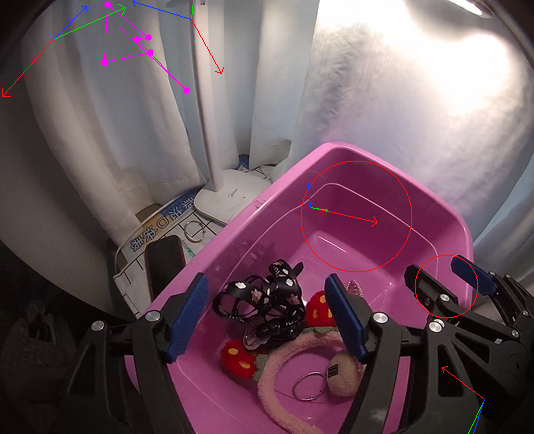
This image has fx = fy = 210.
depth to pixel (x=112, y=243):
366 millimeters
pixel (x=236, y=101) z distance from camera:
382 millimeters
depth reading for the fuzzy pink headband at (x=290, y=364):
255 millimeters
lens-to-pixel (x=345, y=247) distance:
373 millimeters
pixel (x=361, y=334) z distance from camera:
68 millimeters
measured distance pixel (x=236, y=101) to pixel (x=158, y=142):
194 millimeters
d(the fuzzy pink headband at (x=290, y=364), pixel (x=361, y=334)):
251 millimeters
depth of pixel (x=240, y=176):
463 millimeters
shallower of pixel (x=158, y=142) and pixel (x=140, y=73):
pixel (x=140, y=73)
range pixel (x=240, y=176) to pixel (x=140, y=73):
318 millimeters
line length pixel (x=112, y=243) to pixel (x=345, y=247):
500 millimeters
